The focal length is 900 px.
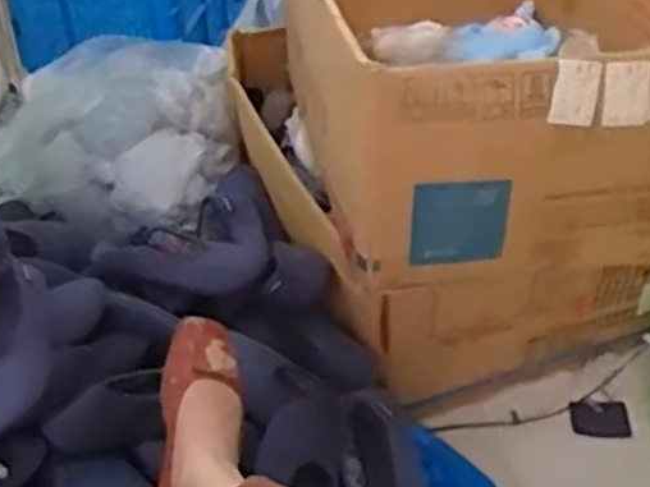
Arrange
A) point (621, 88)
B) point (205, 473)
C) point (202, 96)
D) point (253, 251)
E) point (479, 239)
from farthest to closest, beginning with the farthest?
point (202, 96) > point (253, 251) > point (479, 239) > point (621, 88) > point (205, 473)

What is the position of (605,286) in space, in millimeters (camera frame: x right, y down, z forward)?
(390, 59, 1263)

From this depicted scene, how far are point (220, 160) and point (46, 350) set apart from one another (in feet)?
1.985

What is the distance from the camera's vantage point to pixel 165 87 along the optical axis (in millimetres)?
1602

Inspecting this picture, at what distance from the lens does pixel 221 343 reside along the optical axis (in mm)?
971

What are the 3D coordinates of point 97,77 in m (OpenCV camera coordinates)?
(-0.429, -0.314, 1.682)

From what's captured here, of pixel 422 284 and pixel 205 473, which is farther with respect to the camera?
pixel 422 284

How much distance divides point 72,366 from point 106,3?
1.048 m

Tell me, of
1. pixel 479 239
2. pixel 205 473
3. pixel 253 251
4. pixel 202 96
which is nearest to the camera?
pixel 205 473

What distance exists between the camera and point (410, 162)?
974mm

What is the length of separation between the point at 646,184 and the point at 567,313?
293 mm

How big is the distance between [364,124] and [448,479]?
19.21 inches

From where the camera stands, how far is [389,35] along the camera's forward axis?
5.119 ft

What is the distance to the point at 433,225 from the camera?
103.6cm

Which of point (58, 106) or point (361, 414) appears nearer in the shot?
point (361, 414)

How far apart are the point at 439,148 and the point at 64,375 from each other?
0.512 metres

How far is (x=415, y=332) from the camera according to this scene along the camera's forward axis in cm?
117.5

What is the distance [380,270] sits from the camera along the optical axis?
1.055 meters

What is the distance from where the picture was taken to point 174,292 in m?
1.262

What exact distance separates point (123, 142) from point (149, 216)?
5.97 inches

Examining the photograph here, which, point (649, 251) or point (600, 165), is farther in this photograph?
point (649, 251)

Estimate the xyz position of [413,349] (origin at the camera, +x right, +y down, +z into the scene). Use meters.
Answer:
(0.117, 0.138, 1.203)

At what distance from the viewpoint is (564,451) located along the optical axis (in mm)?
1288
